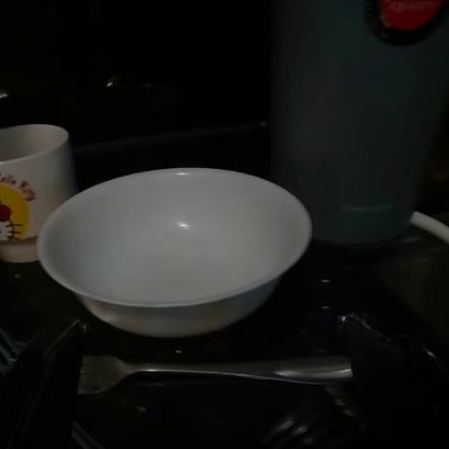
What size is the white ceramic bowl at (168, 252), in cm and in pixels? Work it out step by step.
Real span ≈ 14.3 cm
Endpoints: (38, 252), (303, 252)
Span in the image = 303 - 38 = 265 px
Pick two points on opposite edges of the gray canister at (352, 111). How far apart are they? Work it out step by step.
Real span ≈ 10.5 cm
Endpoints: (273, 109), (442, 114)
Span in the image = √((442 - 273)² + (114 - 109)²) = 169 px
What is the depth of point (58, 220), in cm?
28.1
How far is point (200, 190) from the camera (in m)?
0.316
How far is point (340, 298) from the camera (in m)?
0.276
